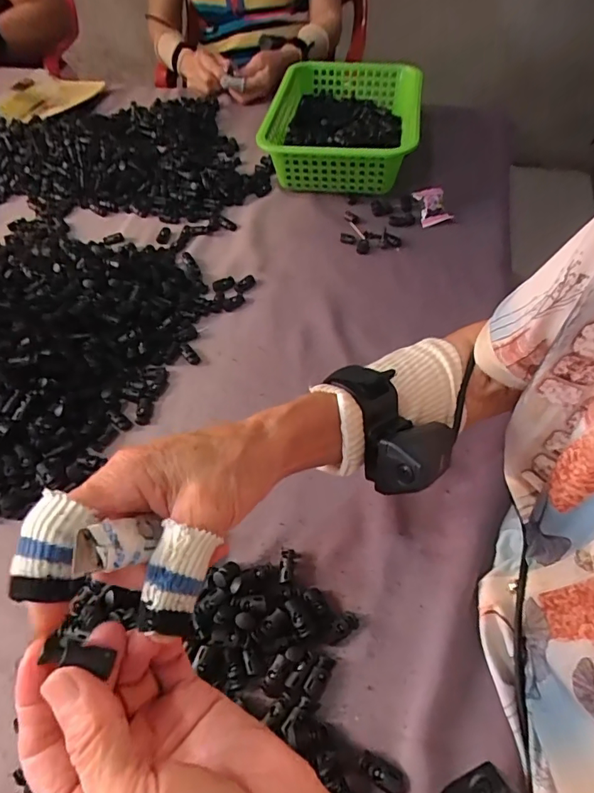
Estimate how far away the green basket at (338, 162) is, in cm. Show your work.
Endpoints: (257, 131), (420, 130)
Physical size ~ 25.6 cm
Size in pixels = sqrt((420 - 257)**2 + (131 - 130)**2) = 163 px
Focal length ~ 470 px
Distance = focal length * physical size / size in pixels = 470 * 25.6 / 163 = 73.8 cm
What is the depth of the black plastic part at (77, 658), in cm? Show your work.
Endpoints: (43, 646), (114, 665)
Physical size ~ 2.9 cm
Size in pixels = sqrt((114 - 43)**2 + (665 - 646)**2) = 73 px
Distance = focal length * physical size / size in pixels = 470 * 2.9 / 73 = 18.7 cm
